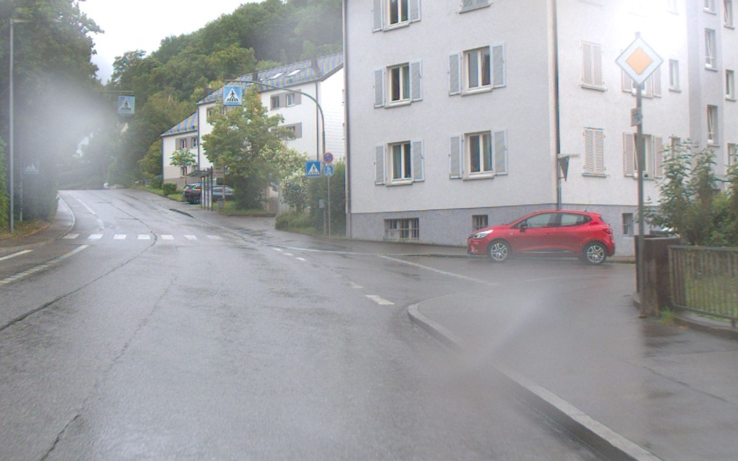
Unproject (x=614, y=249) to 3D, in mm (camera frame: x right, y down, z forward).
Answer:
(6694, 477, 27785)

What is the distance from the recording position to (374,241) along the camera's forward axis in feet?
118

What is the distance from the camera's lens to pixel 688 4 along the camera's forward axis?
1494 inches

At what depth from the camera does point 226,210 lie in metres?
67.0

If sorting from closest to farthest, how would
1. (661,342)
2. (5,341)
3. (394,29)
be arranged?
(661,342) < (5,341) < (394,29)

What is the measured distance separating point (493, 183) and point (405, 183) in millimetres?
4016

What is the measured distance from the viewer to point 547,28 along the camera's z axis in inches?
1259

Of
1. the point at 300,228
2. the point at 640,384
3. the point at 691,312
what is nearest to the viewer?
the point at 640,384

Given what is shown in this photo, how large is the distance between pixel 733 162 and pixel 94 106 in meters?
31.0

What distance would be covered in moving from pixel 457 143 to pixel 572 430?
1095 inches

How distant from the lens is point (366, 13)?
37.9 meters

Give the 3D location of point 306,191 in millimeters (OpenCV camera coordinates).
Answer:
(-2938, -1721, 46848)

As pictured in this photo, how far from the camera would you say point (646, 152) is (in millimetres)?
36137

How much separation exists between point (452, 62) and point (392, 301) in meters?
20.7

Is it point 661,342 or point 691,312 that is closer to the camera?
point 661,342

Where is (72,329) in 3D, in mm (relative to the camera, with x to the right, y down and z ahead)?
(-3483, 1108, 11570)

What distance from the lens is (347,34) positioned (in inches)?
1521

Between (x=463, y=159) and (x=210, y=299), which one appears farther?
(x=463, y=159)

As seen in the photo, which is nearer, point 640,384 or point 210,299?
point 640,384

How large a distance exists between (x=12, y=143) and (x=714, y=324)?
118ft

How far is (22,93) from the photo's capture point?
39565mm

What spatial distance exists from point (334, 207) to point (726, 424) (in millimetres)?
33208

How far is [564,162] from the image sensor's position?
31.6 metres
